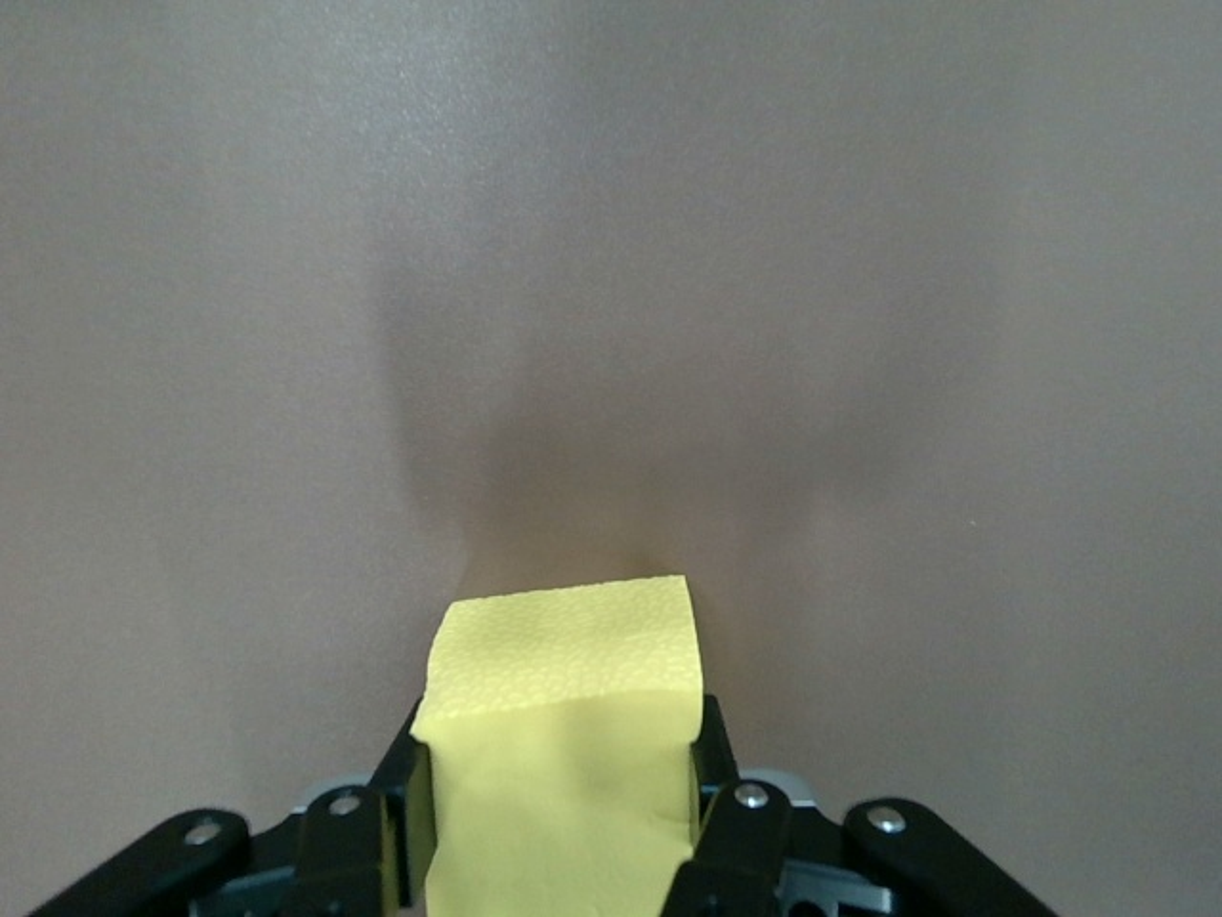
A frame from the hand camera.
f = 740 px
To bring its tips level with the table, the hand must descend 3.2 centimeters.
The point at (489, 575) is 0.0 centimeters above the table.
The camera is 17.7 centimeters above the table.
